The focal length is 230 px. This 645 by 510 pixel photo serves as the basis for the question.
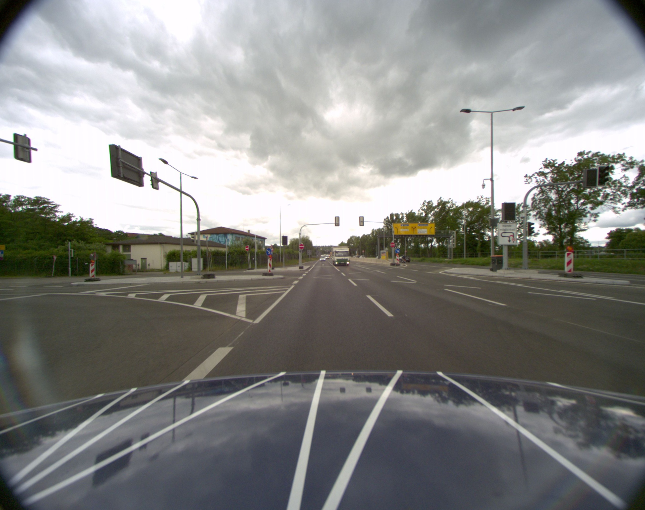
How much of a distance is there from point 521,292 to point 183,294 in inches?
567

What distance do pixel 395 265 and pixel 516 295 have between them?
20199 millimetres

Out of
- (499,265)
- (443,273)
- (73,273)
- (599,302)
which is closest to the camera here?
(599,302)

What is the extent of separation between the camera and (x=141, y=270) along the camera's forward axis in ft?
135

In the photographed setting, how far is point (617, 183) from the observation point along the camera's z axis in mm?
26334

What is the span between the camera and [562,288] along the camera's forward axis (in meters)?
9.45

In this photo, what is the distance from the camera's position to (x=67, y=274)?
28192 millimetres

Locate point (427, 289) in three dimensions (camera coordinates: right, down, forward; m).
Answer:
(4.67, 1.42, 10.15)

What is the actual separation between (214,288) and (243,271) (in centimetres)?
1610

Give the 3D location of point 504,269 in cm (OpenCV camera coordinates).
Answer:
(1106, 72, 1388)

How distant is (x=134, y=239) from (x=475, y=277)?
59150 millimetres

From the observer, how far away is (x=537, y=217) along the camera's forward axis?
1373 inches

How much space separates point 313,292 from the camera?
34.4 ft

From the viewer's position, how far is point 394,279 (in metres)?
14.3

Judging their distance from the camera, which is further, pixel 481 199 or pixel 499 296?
pixel 481 199

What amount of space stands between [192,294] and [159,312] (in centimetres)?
340

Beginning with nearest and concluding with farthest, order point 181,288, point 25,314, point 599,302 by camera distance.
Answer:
point 599,302, point 25,314, point 181,288

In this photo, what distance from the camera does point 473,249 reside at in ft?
168

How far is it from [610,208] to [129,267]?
72780 mm

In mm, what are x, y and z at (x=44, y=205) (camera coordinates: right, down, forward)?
(-45080, -8468, 36567)

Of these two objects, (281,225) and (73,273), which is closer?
(73,273)

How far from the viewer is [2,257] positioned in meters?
26.9

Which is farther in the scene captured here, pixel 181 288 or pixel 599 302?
pixel 181 288
